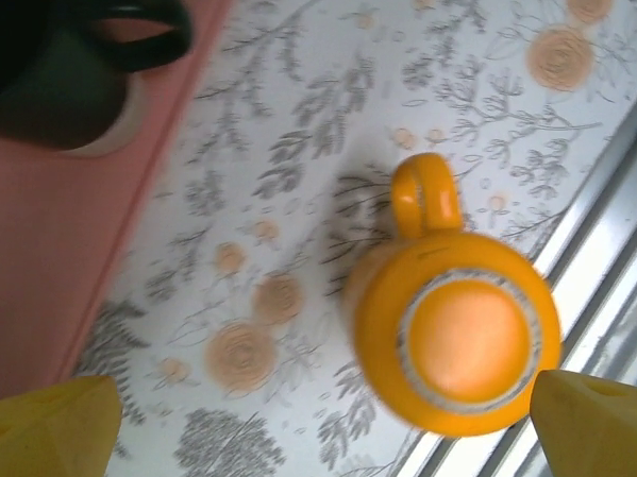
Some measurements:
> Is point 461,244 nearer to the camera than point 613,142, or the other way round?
That would be point 461,244.
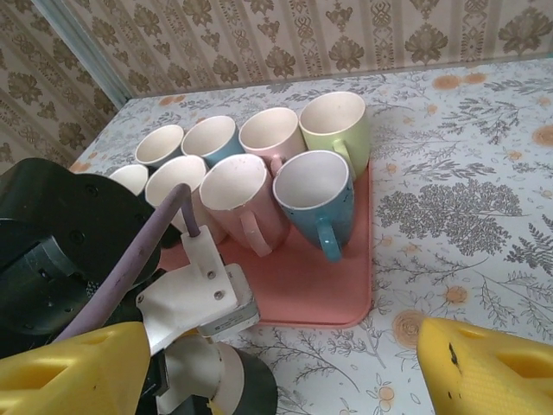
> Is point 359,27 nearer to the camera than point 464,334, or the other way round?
That would be point 464,334.
